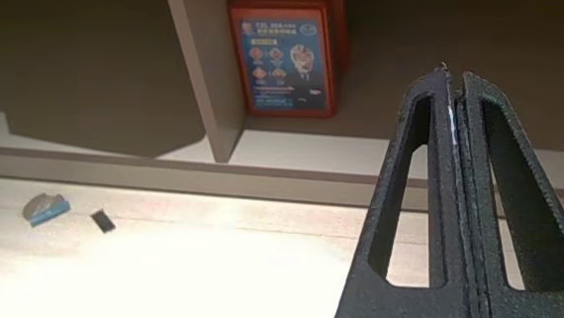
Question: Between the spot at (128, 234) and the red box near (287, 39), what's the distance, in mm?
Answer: 360 mm

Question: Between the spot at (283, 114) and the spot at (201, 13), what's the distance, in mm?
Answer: 235 mm

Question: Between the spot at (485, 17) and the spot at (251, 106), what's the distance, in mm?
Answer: 452 mm

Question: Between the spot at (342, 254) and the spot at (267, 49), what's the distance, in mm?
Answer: 303 mm

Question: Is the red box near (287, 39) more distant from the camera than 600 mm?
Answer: Yes

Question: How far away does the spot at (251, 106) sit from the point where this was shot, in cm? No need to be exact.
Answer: 100 cm

